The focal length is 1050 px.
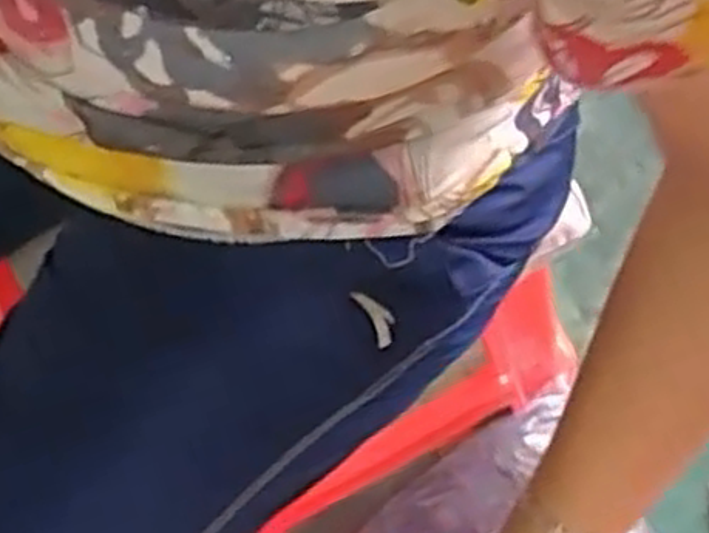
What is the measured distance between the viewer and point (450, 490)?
90.6cm

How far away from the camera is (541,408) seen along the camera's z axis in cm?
95.7

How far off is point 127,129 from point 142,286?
0.349ft

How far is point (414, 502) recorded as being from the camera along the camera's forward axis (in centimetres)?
91.5

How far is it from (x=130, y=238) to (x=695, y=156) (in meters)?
0.243

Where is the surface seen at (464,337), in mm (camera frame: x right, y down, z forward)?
(50, 32, 479)

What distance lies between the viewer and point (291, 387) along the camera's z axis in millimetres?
432

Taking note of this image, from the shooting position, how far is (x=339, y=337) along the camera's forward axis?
43.2 centimetres

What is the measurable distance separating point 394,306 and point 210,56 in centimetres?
16.3

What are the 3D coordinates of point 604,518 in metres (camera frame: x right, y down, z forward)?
(0.098, 0.099, 0.411)

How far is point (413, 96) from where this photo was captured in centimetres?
35.8

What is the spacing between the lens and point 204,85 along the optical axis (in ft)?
1.010

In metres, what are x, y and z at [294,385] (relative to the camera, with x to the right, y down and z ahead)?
(-0.023, 0.047, 0.432)

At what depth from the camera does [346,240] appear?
0.414m

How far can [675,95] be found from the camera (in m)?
0.357
